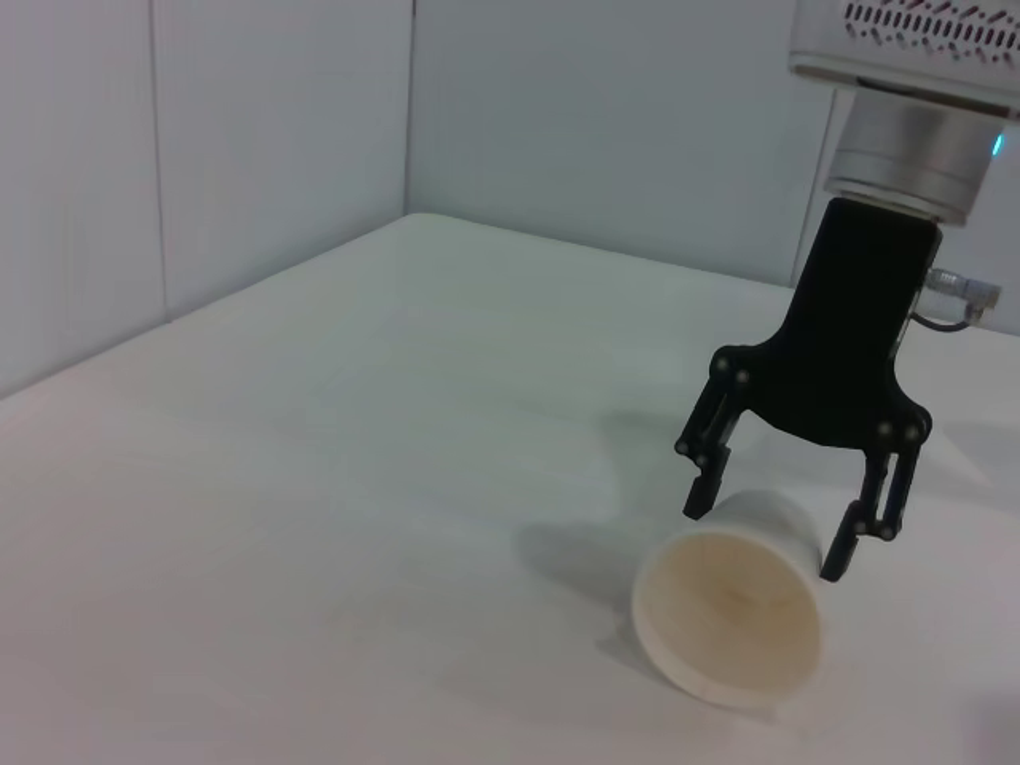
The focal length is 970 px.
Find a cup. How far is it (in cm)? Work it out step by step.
Pixel: (724, 606)
Edges: (633, 600), (816, 600)
Apparent span = 816 - 633 = 183 px
True span ≈ 7.5 cm
Distance from the camera = focal length × true span / apparent span = 970 × 7.5 / 183 = 39.8 cm
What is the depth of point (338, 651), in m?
0.384
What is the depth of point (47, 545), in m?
0.424
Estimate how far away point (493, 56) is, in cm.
87.8
